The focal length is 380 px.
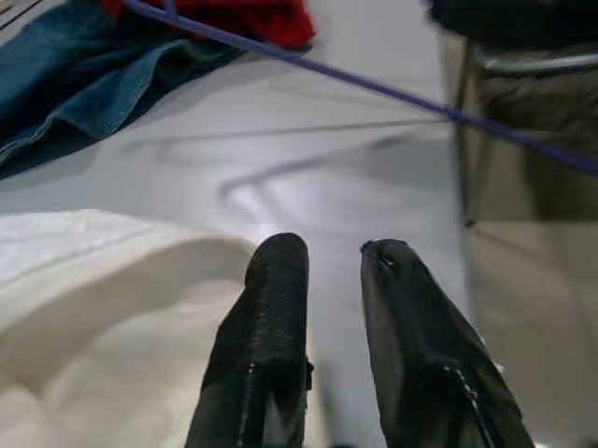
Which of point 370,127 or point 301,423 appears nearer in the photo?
point 301,423

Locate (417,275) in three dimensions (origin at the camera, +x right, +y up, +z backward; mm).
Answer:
(23, -9, -74)

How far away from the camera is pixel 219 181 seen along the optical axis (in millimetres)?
243

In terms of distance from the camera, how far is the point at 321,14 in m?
0.350

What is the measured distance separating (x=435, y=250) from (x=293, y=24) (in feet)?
0.758

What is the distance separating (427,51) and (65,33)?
337 mm

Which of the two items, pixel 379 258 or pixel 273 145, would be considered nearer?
pixel 379 258

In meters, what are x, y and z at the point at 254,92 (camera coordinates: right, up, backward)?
(-0.036, 0.106, -0.298)

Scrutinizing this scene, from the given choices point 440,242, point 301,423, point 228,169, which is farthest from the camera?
point 228,169

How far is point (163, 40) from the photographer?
0.356m

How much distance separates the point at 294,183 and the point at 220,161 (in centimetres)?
6.3

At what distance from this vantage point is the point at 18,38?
1.191ft

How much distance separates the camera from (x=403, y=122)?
0.231 meters

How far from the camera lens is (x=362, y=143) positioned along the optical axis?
23.0cm

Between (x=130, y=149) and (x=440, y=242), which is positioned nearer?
(x=440, y=242)

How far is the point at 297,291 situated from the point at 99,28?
0.414 meters

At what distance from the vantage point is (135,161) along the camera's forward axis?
283 millimetres

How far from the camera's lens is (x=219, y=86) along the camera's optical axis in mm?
320

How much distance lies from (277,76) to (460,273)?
21.7 cm

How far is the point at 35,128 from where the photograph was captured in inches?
12.65

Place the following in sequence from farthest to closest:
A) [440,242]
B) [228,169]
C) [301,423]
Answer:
[228,169], [440,242], [301,423]

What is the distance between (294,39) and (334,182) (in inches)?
6.50

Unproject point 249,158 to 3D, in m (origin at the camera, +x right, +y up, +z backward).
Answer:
(-0.034, 0.046, -0.250)
